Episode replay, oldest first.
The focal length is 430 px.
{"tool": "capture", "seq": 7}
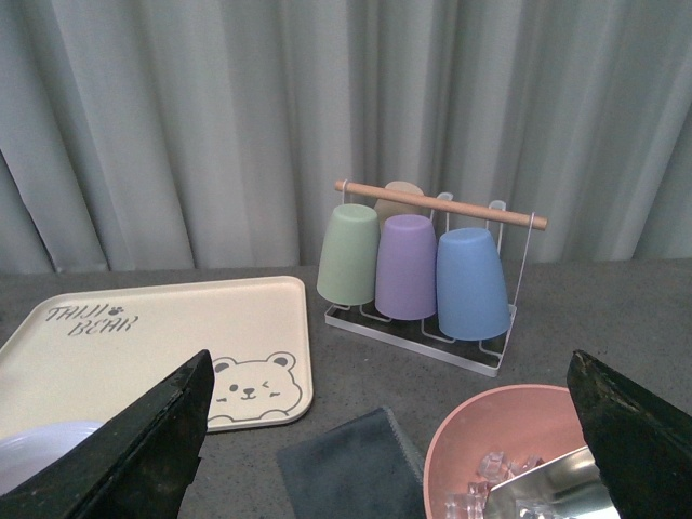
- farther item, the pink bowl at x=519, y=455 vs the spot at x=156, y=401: the pink bowl at x=519, y=455
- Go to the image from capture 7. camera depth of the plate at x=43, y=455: 38.2 centimetres
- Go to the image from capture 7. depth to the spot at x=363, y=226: 48.7 centimetres
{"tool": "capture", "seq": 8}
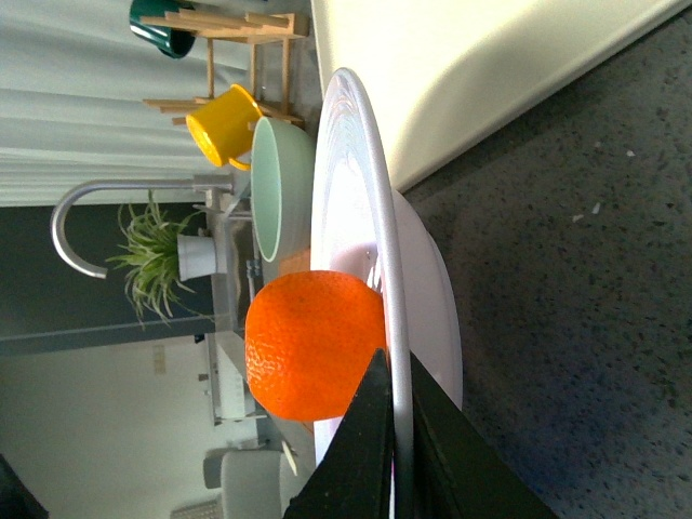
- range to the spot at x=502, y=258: 19.1 centimetres
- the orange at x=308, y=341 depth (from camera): 15.8 centimetres
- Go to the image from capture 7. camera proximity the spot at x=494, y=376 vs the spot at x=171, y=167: the spot at x=494, y=376
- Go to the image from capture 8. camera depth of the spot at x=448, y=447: 7.0 centimetres
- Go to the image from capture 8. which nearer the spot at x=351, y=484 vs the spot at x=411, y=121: the spot at x=351, y=484
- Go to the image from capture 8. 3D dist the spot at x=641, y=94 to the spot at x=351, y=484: 14.1 centimetres
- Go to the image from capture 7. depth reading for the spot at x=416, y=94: 59.8 centimetres
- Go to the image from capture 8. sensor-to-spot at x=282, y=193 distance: 34.1 centimetres
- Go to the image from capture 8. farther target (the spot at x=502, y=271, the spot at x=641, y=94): the spot at x=502, y=271
